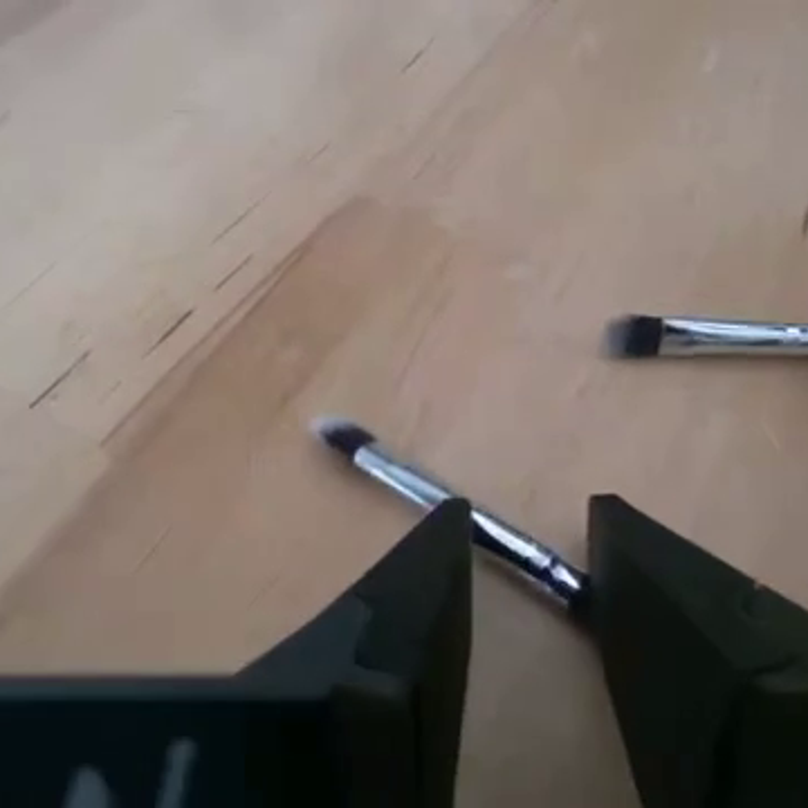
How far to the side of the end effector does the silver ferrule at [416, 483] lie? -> 17 mm to the left
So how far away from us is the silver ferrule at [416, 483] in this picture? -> 98 mm
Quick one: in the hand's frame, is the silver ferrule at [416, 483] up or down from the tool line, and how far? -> 13 mm up
